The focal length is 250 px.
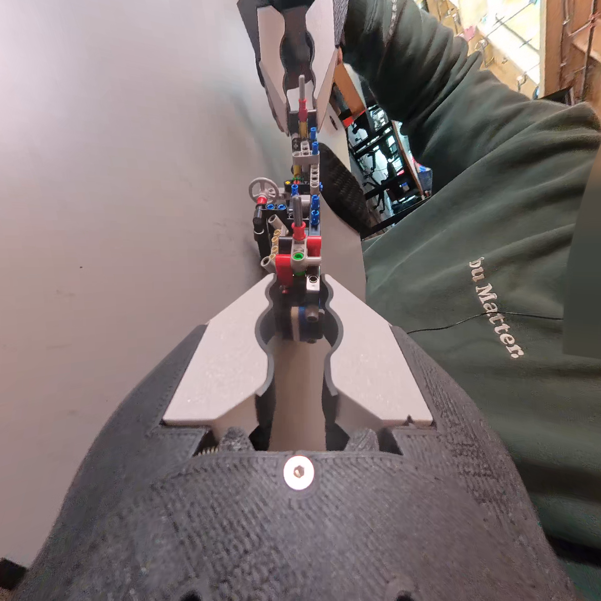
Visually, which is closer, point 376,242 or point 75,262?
point 75,262

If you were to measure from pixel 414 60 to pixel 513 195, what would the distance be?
0.756 ft

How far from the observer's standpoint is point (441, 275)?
31.6 cm

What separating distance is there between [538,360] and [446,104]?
373 millimetres

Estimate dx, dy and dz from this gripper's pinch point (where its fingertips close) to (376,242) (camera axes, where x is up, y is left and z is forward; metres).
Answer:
(0.086, -0.132, 0.286)

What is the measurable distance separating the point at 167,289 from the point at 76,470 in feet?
0.286

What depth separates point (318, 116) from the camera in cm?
24.2

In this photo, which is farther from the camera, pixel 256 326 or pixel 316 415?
pixel 316 415

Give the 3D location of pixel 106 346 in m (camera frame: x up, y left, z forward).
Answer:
(-0.021, 0.088, 0.115)

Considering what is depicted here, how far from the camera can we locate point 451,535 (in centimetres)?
4.3

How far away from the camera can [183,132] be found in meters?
0.196

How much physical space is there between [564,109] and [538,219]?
0.147 meters

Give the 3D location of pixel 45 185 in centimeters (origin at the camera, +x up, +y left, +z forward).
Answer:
(5.2, 11.6, 11.5)

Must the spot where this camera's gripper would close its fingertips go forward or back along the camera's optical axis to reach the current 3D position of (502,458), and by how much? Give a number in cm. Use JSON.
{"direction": "back", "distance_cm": 9.6}

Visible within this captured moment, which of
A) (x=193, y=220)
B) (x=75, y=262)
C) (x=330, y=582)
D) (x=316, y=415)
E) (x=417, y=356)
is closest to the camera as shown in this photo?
(x=330, y=582)

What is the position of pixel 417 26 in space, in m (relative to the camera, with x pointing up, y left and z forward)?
(0.359, -0.153, 0.330)

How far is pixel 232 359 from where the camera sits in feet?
0.263

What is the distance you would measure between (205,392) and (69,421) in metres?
0.072

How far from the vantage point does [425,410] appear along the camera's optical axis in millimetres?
66

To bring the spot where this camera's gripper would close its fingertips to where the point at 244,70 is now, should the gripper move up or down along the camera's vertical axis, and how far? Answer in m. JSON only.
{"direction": "up", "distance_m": 0.271}

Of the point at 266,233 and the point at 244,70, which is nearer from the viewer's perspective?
the point at 266,233

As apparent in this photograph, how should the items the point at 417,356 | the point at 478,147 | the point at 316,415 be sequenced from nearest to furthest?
the point at 417,356 < the point at 316,415 < the point at 478,147

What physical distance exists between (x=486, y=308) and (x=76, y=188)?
353 mm

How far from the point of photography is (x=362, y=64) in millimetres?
354

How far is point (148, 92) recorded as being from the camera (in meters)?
0.180

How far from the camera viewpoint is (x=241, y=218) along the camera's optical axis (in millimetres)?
218

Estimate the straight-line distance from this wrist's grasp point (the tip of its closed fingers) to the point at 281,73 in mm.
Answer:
214
